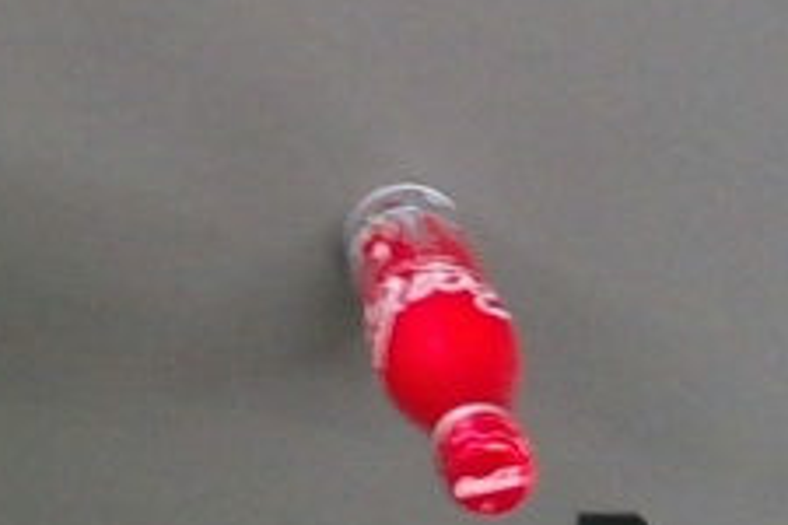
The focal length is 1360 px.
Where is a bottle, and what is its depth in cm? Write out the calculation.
Location: (436, 320)
Edge pixels: (384, 380), (509, 317)
Apparent span = sqrt((509 - 384)**2 + (380 - 317)**2) = 140 px
Physical span ~ 4.9 cm
Distance from the camera = focal length * physical span / apparent span = 1360 * 4.9 / 140 = 47.6 cm
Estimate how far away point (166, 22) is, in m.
0.553
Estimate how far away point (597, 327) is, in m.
0.602
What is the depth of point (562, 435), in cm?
61.6
